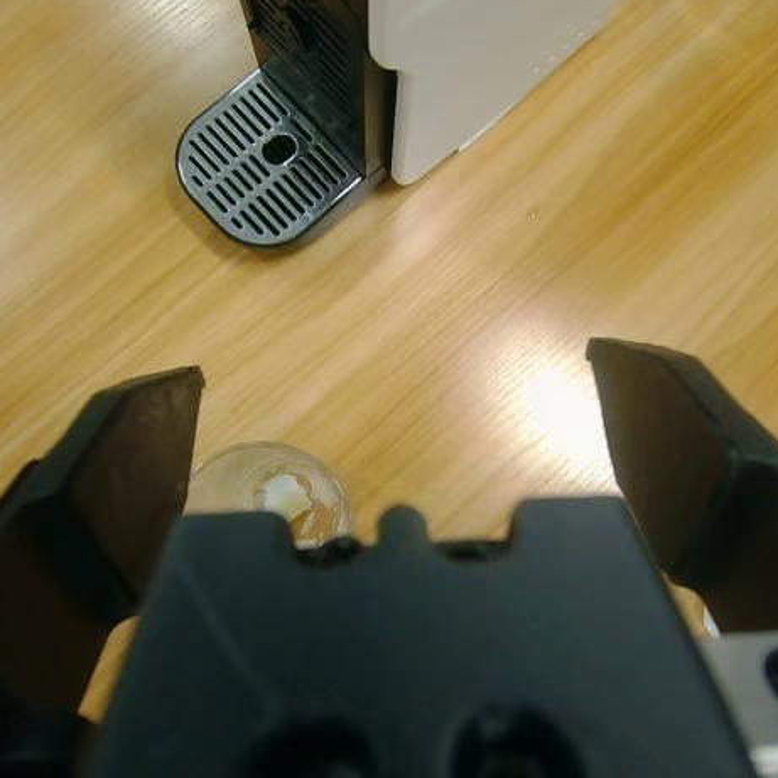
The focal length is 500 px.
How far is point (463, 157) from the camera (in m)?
0.297
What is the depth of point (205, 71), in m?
0.293
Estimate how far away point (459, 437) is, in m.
0.282
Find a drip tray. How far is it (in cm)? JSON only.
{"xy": [260, 169], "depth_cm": 26.4}
